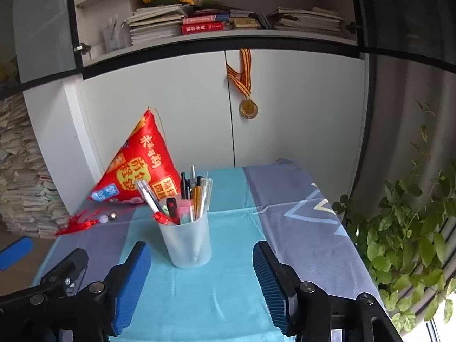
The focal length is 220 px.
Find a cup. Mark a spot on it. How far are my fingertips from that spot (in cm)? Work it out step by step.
Where the fingertips would meet: at (204, 248), depth ≈ 12.9 cm
Cup: at (187, 242), depth ≈ 28.5 cm
Ahead = object depth − fingertip depth = 28.5 − 12.9 = 15.6 cm
Right of the fingertips ≈ -2.1 cm
Down from the fingertips ≈ 3.6 cm
Straight-line distance = √(ahead² + right² + down²) = √(15.6² + (-2.1)² + 3.6²) = 16.1 cm
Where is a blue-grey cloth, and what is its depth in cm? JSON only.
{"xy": [201, 339], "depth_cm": 21.9}
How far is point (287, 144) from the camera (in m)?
0.727
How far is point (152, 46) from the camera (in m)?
0.579
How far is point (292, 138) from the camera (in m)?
0.712
